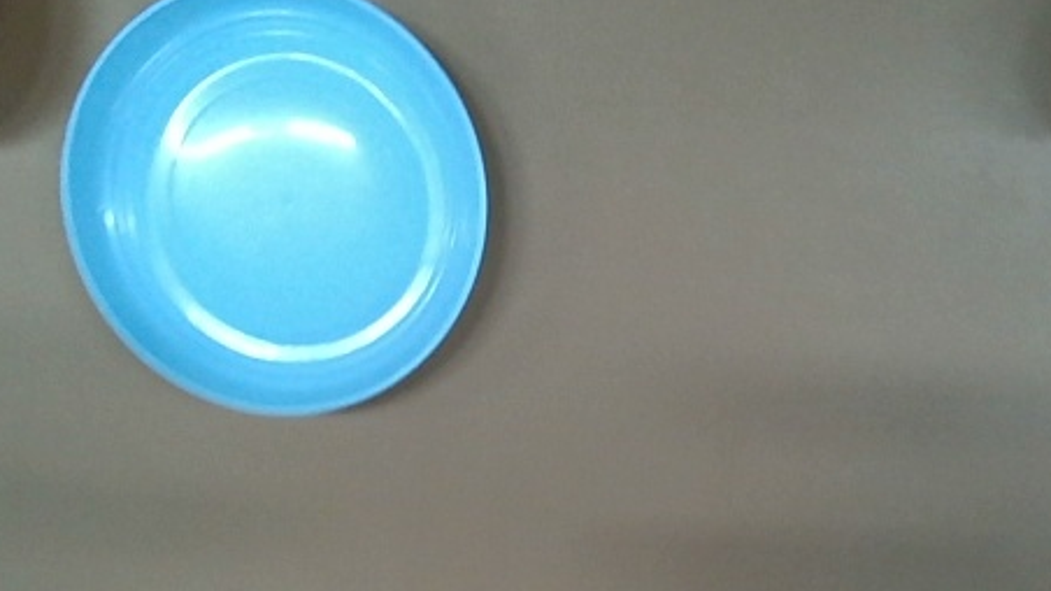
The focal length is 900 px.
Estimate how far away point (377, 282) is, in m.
0.438
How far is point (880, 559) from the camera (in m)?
0.472
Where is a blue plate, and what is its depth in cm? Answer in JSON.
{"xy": [275, 168], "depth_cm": 42.8}
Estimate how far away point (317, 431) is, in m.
0.463
